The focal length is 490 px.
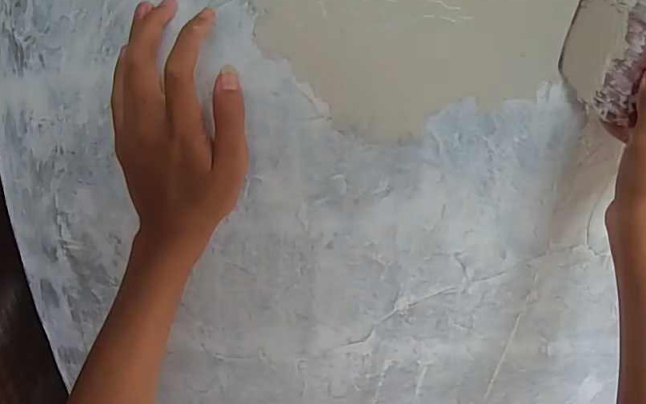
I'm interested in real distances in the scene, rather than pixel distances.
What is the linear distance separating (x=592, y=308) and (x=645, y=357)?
0.537ft

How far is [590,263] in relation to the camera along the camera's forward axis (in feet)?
1.248

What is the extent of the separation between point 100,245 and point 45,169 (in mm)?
76

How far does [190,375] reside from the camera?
0.414 meters

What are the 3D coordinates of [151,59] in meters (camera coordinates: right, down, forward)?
(-0.102, -0.088, 0.273)

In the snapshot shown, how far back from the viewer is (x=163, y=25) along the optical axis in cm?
28.3

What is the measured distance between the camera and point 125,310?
0.274 meters

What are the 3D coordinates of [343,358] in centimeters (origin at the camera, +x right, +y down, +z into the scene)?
(1.7, 13.6, 41.3)

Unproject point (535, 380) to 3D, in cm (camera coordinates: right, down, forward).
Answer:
(21.5, 17.6, 43.9)

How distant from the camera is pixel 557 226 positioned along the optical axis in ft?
1.203

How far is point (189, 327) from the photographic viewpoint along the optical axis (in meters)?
0.394

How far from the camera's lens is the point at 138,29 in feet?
0.921

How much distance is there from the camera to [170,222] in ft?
0.986

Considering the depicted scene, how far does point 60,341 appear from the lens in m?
0.395

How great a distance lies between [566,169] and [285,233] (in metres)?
0.220
